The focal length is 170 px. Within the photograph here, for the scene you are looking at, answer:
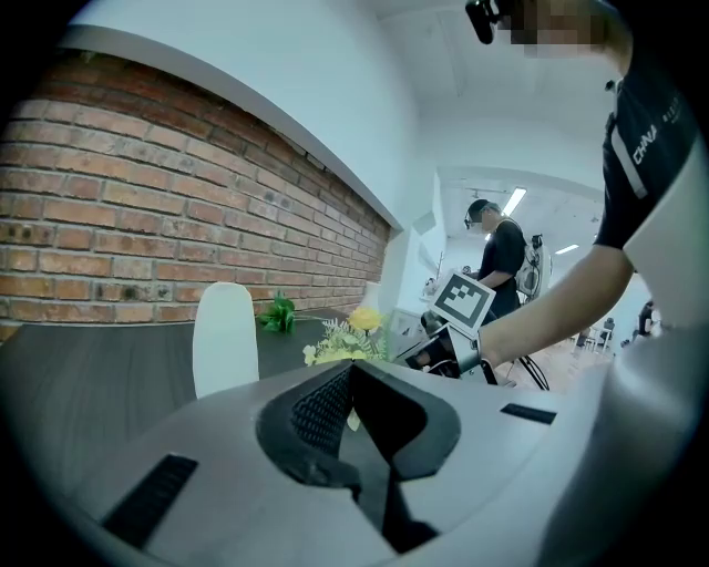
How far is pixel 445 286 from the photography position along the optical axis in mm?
190

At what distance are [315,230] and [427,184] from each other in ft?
3.928

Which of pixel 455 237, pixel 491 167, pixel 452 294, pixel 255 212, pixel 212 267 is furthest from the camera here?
pixel 455 237

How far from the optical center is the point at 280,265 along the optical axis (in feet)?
2.098

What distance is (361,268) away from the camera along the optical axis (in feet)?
3.903

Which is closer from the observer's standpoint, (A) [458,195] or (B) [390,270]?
(B) [390,270]

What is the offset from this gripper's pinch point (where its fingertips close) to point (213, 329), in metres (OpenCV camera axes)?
(-0.144, -0.006, 0.022)

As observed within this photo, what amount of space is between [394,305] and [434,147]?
1.612 metres

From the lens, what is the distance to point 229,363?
5.46 inches

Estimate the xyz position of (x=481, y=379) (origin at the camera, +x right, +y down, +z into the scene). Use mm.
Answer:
(148, 114, 148)

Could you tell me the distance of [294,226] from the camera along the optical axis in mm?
655

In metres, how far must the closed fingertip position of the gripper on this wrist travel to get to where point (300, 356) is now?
0.365

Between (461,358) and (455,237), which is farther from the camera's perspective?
(455,237)

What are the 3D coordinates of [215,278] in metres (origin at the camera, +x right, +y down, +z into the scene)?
(-0.432, -0.007, 0.437)

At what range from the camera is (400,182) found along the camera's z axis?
3.811 ft

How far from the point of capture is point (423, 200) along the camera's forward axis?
52.10 inches

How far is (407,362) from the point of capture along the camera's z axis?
186 mm

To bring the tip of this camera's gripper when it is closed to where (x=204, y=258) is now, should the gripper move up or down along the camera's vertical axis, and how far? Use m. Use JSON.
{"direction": "up", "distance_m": 0.120}

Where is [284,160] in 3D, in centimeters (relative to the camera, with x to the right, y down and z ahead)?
(-26.6, -46.6, 53.4)

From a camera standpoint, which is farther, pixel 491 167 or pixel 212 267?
pixel 491 167

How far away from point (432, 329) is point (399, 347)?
0.433 m

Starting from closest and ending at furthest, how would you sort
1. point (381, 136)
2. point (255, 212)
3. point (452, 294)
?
point (452, 294) → point (255, 212) → point (381, 136)

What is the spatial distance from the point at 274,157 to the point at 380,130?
2.311 feet

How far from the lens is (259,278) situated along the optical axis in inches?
22.53

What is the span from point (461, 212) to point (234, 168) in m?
4.358

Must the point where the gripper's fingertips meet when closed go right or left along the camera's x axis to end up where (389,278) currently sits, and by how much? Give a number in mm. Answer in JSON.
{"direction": "right", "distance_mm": 315}

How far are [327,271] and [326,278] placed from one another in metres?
0.036
